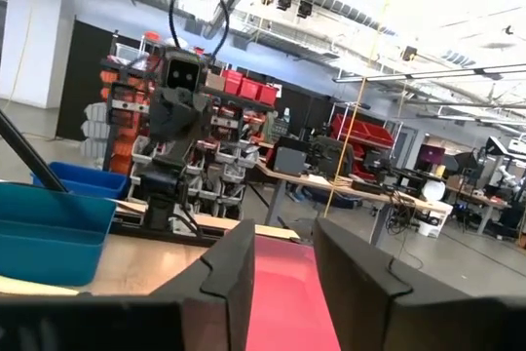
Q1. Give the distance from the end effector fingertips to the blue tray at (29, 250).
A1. 0.417m

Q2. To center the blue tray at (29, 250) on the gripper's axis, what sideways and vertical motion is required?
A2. left by 0.294m / down by 0.170m

